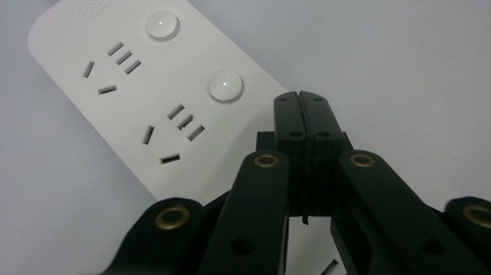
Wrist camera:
(1) I'm curious how wide the round button seen at 163,22 is.
Solution: 1.5 centimeters
(2) How far is the round button seen at 163,22 from where the picture was taken?
Solution: It's about 12.6 centimeters away.
